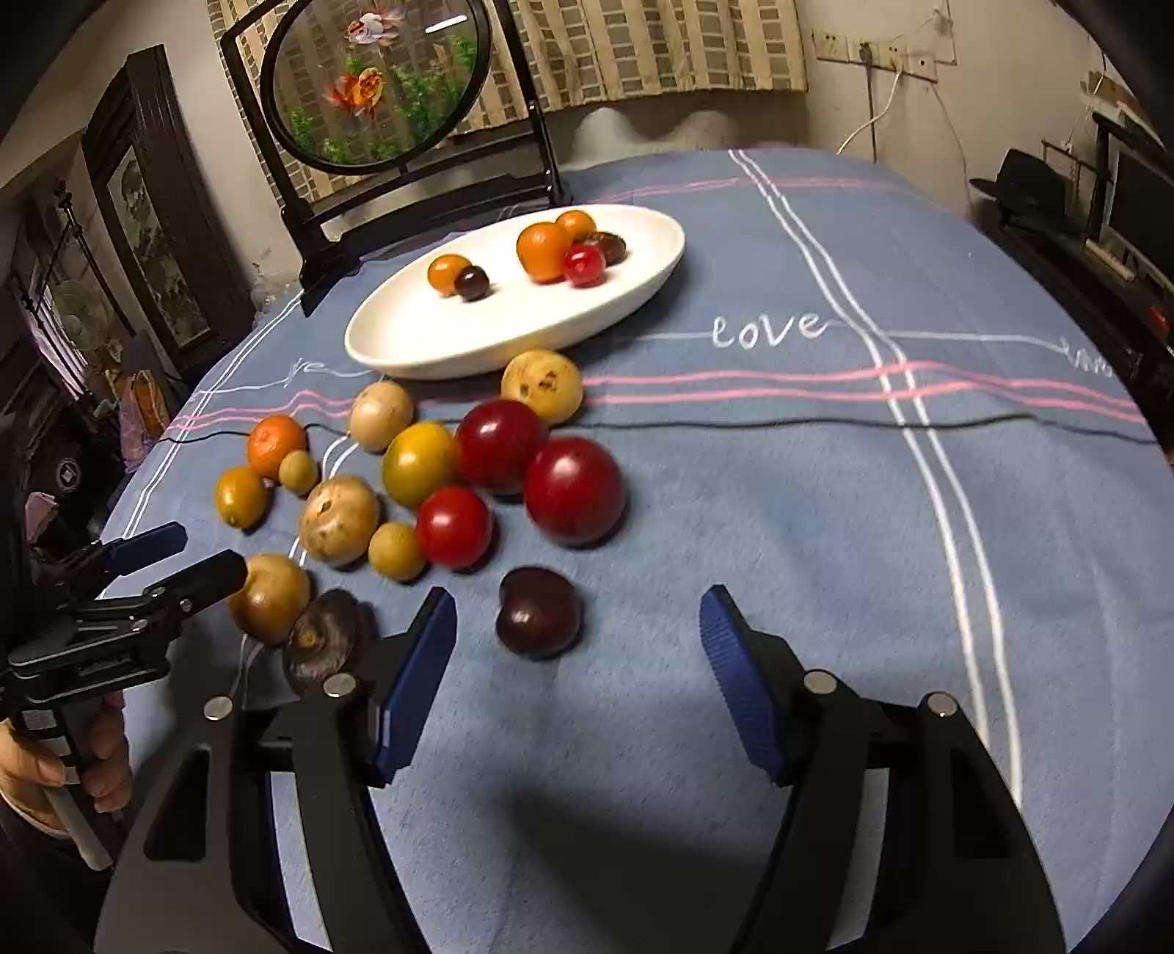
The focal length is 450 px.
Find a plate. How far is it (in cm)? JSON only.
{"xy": [405, 332], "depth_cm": 32.2}
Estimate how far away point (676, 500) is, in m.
0.175
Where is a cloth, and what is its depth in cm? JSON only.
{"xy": [585, 800], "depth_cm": 11.0}
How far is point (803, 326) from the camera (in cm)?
21.6
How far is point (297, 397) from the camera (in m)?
0.303
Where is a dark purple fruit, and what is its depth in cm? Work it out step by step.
Position in the image: (540, 617)
Opposite edges: (500, 609), (581, 617)
Span in pixels = √((581 - 500)² + (617 - 609)²) = 81 px
Physical span ≈ 2.6 cm
Depth = focal length · physical span / span in pixels = 450 · 2.6 / 81 = 14.4 cm
